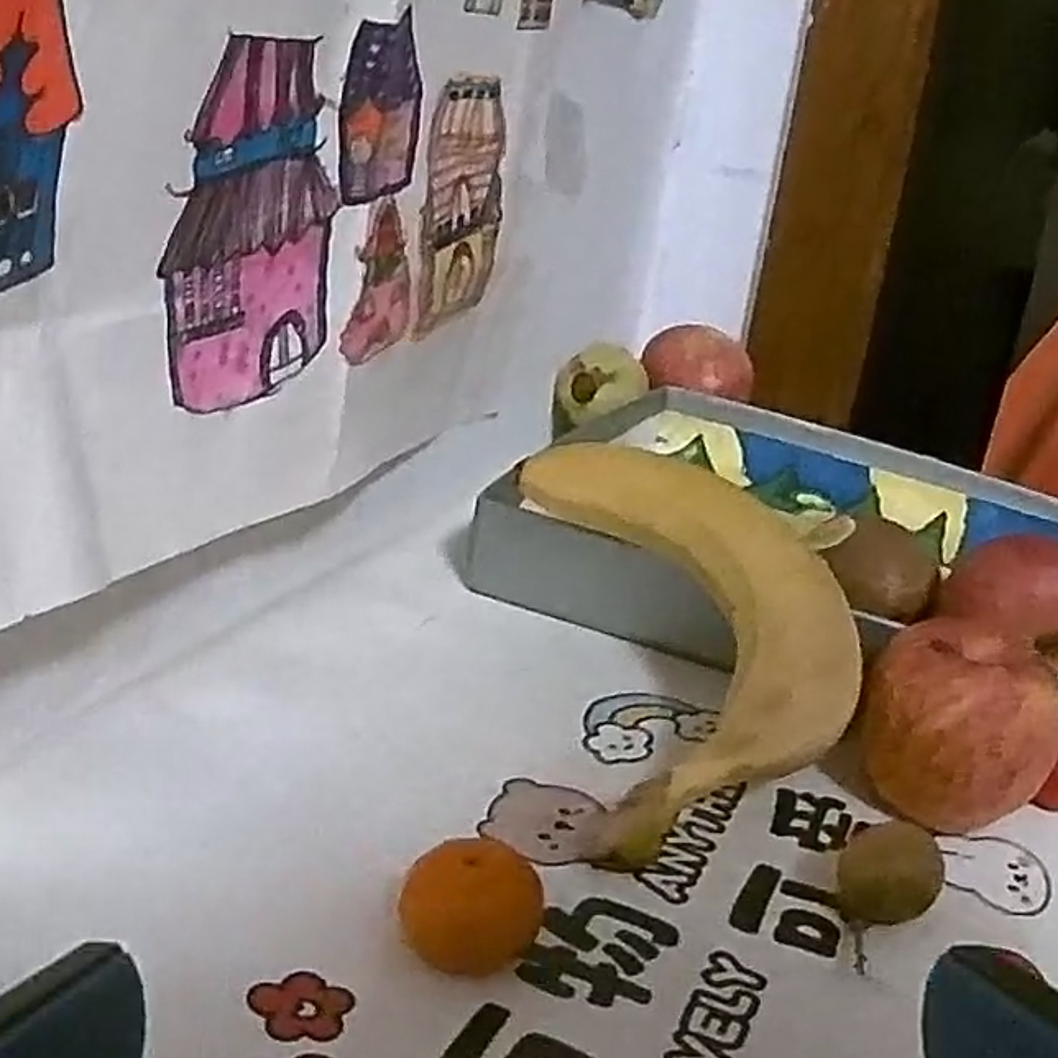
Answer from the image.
Between the reddish fruit at pixel x=690, y=354 and the image centre, which has the larger pixel x-coordinate, the centre or the object?
Answer:
The object
If the photo were a map with north at the top, would the red apple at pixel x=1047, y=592 be north of the orange at pixel x=472, y=902?
Answer:
Yes
Which direction, left or right, should a viewer glance to move from the orange at pixel x=472, y=902 over to the red apple in this picture?
Answer:
Right
Sweeping the orange at pixel x=472, y=902 closer to the reddish fruit at pixel x=690, y=354: fingers go on which side of the orange at pixel x=472, y=902, right or left, in the camera view?
Answer:
Left
Rotate this image 180 degrees: would the orange at pixel x=472, y=902 then appear lower than the reddish fruit at pixel x=690, y=354?
Answer:
No
Sliding the camera sideways to centre the red apple, which way should it move, left or right?
Answer:
Right
